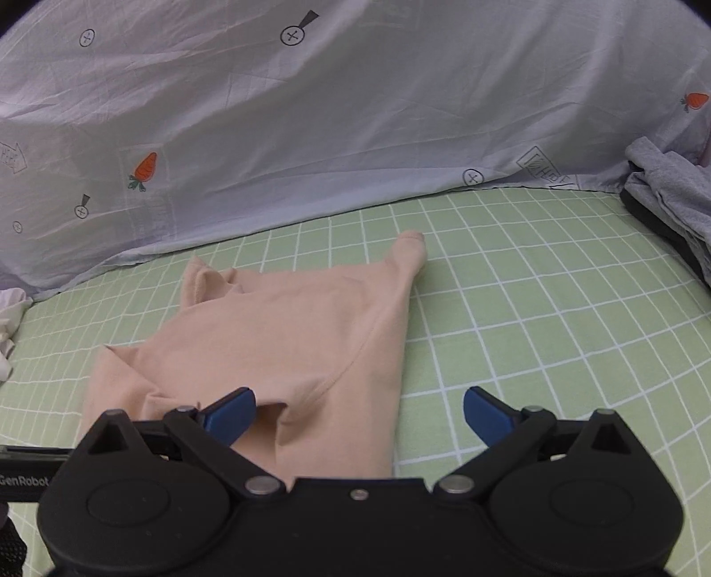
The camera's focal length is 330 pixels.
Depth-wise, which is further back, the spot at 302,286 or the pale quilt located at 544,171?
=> pale quilt located at 544,171
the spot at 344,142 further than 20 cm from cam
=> yes
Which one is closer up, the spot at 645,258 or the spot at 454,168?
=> spot at 645,258
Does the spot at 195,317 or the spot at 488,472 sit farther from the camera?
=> spot at 195,317
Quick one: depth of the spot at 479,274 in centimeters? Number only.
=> 28.9
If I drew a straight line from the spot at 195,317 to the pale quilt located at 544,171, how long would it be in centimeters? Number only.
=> 45.7
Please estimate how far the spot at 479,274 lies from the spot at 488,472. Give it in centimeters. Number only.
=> 25.2
